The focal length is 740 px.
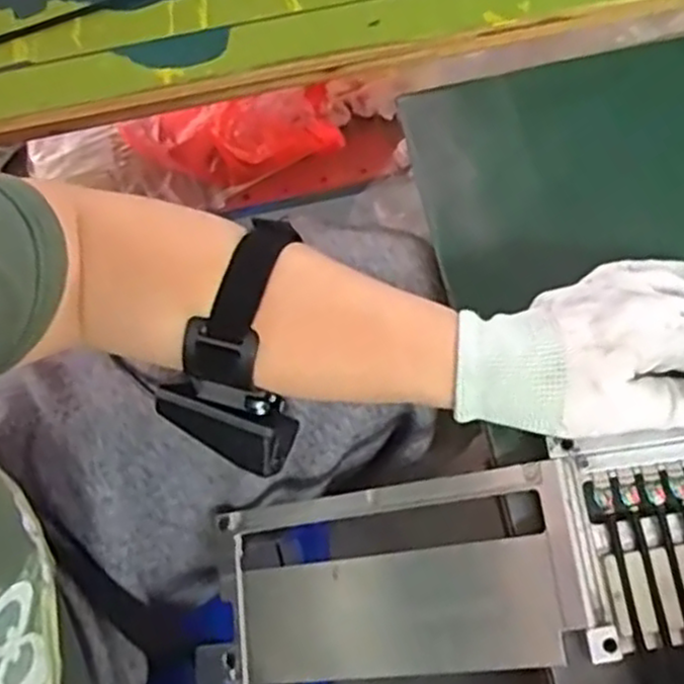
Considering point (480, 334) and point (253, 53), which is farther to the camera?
point (253, 53)

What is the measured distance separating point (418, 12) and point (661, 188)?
179mm

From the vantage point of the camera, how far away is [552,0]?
0.422 m

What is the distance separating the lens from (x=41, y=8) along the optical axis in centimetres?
45.0

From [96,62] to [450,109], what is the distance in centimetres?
21.4

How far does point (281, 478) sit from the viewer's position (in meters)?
0.447

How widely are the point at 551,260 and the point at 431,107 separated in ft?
0.393

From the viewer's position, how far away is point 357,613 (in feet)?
1.301

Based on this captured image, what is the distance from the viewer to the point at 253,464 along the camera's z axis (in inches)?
14.84

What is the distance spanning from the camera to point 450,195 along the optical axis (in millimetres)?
423

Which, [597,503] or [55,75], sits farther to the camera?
[55,75]

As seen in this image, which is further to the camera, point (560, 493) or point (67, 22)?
point (67, 22)

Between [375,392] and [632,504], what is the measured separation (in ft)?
0.442

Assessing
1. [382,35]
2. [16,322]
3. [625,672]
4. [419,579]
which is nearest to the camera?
[16,322]

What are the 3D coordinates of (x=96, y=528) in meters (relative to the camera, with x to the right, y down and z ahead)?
(-0.138, 0.103, 0.446)

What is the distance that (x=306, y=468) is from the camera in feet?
1.420

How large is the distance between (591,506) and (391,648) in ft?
0.399

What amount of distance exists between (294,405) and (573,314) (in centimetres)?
15.6

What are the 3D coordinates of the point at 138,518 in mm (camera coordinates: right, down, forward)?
(-117, 100, 453)

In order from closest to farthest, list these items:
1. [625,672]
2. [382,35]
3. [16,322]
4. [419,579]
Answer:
[16,322] < [625,672] < [419,579] < [382,35]

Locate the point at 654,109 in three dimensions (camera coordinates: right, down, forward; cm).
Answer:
(18.3, -13.6, 40.7)

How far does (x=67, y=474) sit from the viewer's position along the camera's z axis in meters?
0.445

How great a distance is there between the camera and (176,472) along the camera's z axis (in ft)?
1.440
